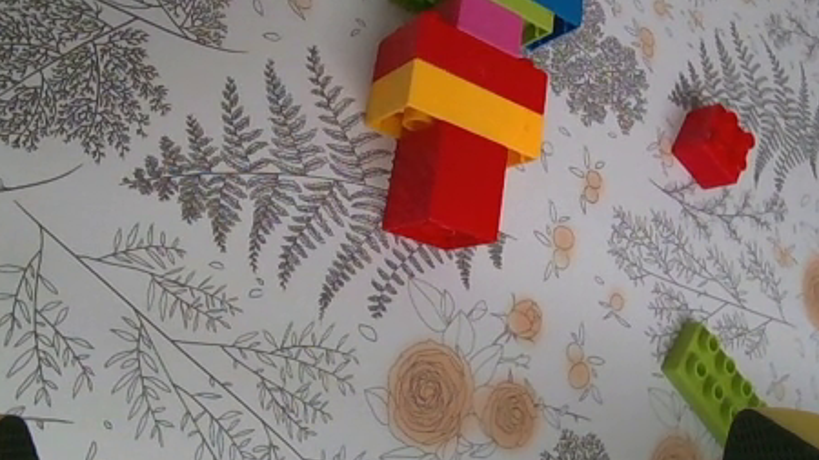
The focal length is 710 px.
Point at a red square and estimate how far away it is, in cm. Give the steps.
Position in the image: (712, 144)
Endpoints: (687, 113), (740, 177)
Span in pixels = sqrt((740 - 687)^2 + (177 - 113)^2) = 83 px
Real span: about 4.3 cm
Depth = focal length * real span / span in pixels = 710 * 4.3 / 83 = 36.8 cm
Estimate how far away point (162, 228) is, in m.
0.233
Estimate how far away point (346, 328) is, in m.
0.260
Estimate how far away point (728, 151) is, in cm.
36.3
